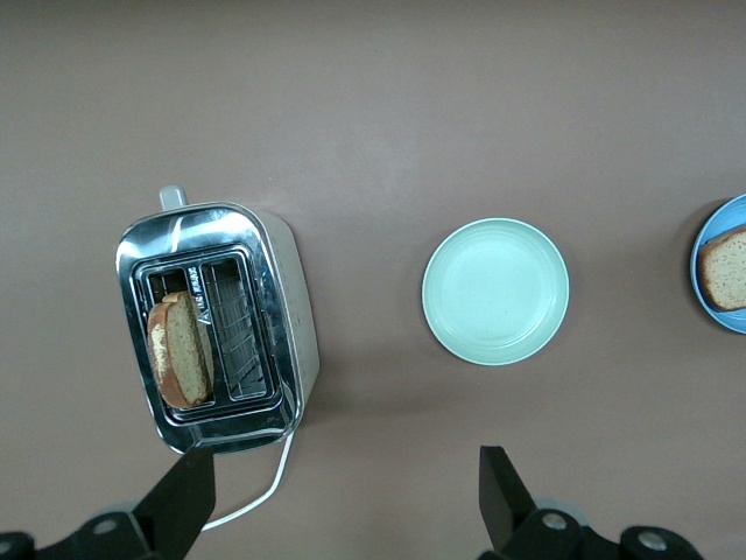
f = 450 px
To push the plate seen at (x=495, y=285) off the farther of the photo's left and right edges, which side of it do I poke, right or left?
Right

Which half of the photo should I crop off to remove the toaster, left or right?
Left

